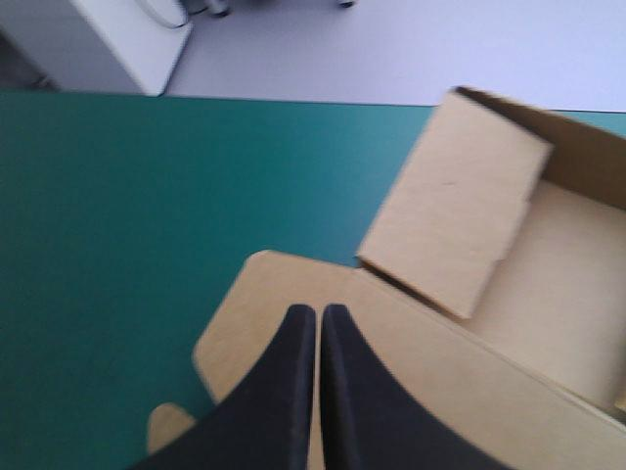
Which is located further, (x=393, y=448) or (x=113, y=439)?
(x=113, y=439)

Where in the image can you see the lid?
(430,357)

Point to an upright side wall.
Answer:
[455,201]

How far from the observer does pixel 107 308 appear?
1.816 feet

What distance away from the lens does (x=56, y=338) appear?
548 mm

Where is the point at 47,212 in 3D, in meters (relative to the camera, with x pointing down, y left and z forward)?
(0.001, 0.352, 0.650)

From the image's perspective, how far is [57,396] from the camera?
512 millimetres

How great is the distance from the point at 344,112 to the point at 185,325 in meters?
0.328

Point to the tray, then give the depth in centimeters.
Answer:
(548,284), 46.1 centimeters

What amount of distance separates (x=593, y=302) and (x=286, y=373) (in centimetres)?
44.7

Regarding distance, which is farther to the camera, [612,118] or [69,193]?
[69,193]

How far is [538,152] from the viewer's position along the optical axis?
0.456 m

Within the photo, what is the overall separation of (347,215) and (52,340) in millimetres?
360

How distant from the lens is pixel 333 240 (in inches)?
21.09

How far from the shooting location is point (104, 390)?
50.4 centimetres

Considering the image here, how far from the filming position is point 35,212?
0.654m

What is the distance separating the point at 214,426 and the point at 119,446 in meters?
0.478

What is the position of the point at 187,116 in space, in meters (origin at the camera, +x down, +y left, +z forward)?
(-0.137, 0.177, 0.688)

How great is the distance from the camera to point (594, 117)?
0.546m

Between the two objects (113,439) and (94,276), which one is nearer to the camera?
(113,439)
